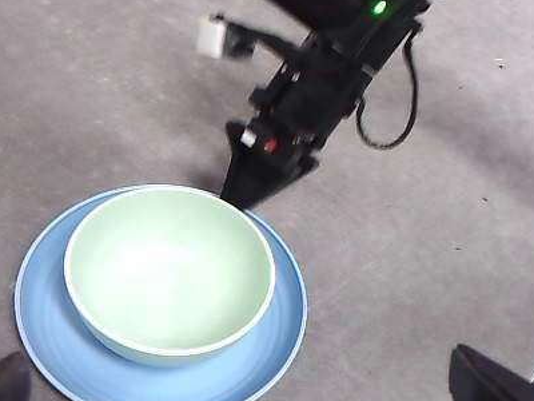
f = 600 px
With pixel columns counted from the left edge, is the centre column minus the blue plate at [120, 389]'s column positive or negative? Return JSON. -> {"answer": "positive"}
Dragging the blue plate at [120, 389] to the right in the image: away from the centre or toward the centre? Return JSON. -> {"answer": "toward the centre"}
